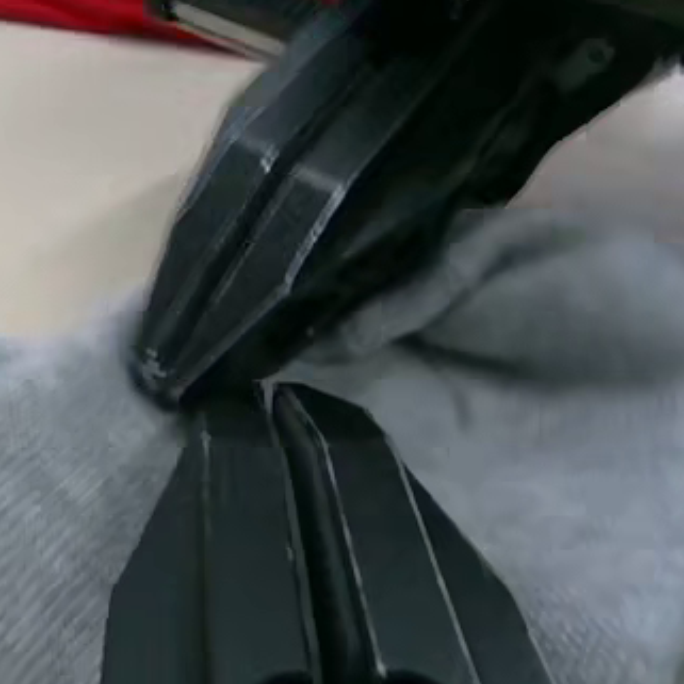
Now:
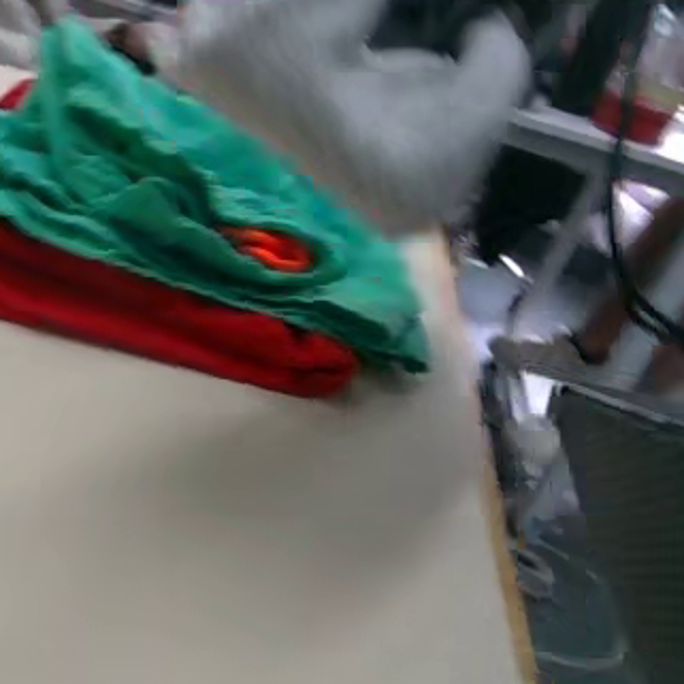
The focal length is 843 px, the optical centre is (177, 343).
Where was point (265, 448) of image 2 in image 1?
hidden
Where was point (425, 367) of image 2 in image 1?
out of view
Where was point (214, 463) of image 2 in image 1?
hidden
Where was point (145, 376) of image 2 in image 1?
hidden
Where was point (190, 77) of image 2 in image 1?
out of view
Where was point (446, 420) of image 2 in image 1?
out of view
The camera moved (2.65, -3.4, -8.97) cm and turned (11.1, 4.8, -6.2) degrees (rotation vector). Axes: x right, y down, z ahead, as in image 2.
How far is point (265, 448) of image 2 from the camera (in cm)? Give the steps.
In image 1: hidden, so can't triangulate
Depth by eye: about 29.0 cm
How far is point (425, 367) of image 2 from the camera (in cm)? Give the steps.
In image 1: out of view, so can't triangulate
Depth by eye: about 35.3 cm
